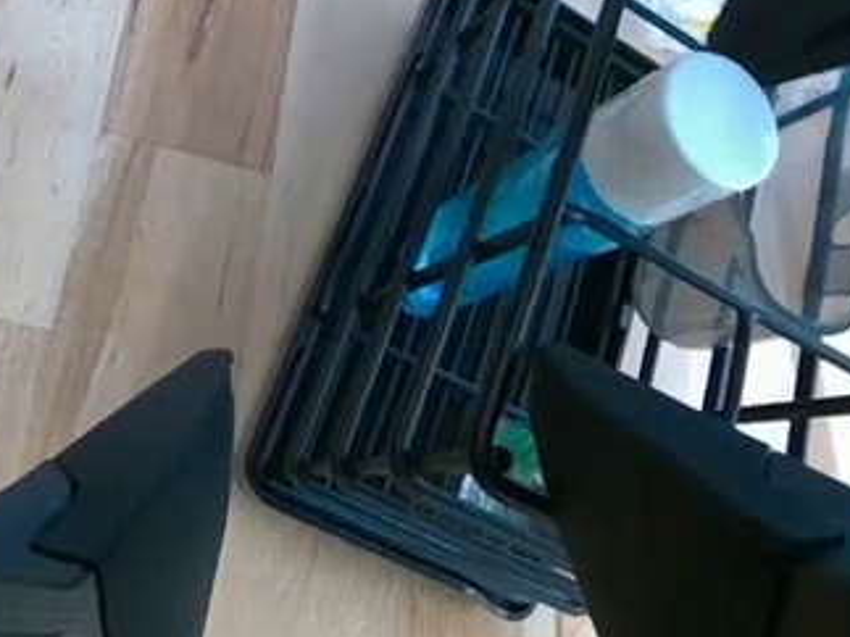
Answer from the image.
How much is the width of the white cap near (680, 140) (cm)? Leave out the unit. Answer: 2.9
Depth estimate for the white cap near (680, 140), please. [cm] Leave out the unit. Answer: 12.4
